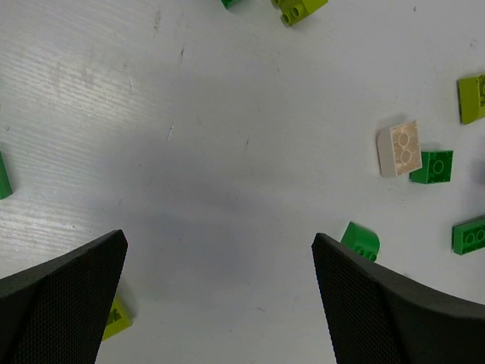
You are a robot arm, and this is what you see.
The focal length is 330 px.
### If the yellow-green brick at (296,5) were slid straight toward the green lego at (479,91), would it move left or right across the image?
right

### Does a tool sliding straight from the green lego at (479,91) to the yellow-green brick at (296,5) move toward the image's left edge?
yes

### Viewed upside down, would the green lego at (479,91) look higher in the photo than the yellow-green brick at (296,5)?
yes

